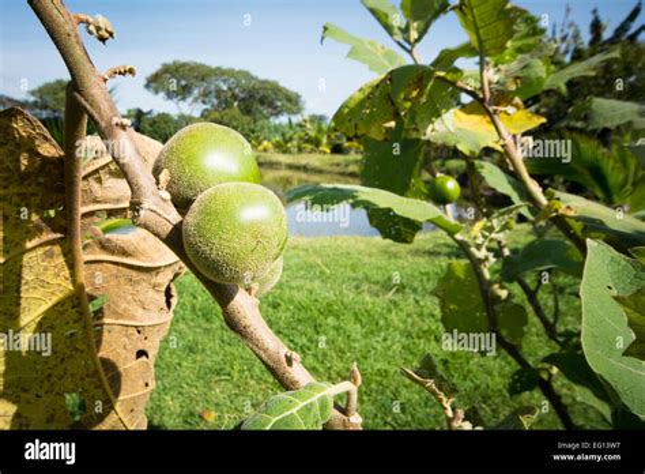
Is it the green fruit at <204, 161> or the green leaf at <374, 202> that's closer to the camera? the green fruit
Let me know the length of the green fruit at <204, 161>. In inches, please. ~2.3 inches
